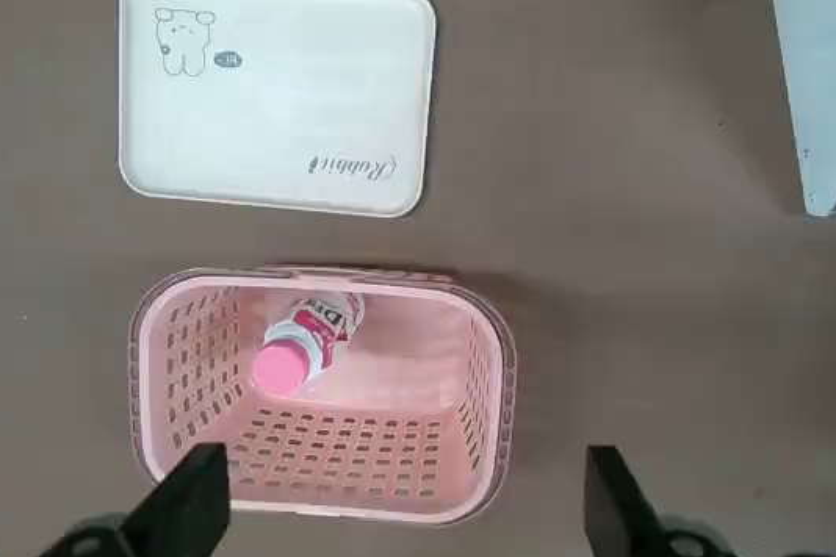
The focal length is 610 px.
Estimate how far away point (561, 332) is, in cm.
63.3
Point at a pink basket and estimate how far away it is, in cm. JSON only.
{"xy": [396, 435], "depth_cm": 61.5}
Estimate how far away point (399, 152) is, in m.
0.607
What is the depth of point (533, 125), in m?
0.600
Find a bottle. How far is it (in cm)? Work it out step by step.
Location: (302, 343)
Endpoints: (285, 317), (329, 364)
Span in pixels = √((329 - 285)² + (364 - 317)²) = 64 px
Real span ≈ 5.0 cm
Depth = focal length × real span / span in pixels = 610 × 5.0 / 64 = 47.7 cm
